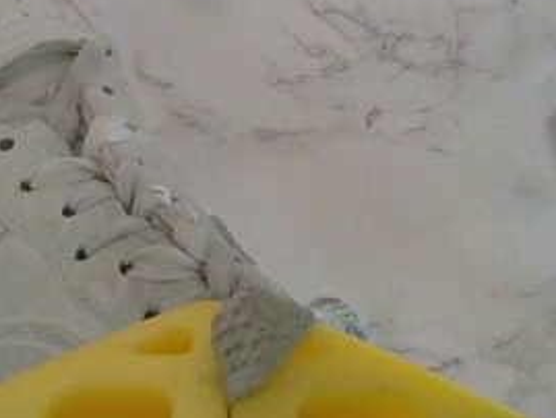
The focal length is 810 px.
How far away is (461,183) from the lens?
1.195ft

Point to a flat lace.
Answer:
[261, 336]

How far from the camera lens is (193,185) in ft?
0.97

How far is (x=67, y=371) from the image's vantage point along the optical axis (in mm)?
76

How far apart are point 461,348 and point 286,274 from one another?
7.7 cm

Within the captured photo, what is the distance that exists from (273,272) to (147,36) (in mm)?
106

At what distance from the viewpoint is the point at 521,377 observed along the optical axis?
330 mm

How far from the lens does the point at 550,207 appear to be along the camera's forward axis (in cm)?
38.5

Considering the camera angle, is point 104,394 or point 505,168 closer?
point 104,394

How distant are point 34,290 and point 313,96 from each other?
7.58 inches

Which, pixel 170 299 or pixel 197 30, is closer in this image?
pixel 170 299

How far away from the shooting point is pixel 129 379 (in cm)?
7.5

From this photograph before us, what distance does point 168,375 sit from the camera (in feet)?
0.25

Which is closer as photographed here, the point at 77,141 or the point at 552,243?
the point at 77,141

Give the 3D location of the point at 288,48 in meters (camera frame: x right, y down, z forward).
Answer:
(0.004, -0.070, 0.351)

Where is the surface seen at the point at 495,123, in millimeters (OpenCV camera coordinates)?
(104, -42, 393)

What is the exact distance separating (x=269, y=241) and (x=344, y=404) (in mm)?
228

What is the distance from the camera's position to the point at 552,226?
0.38m
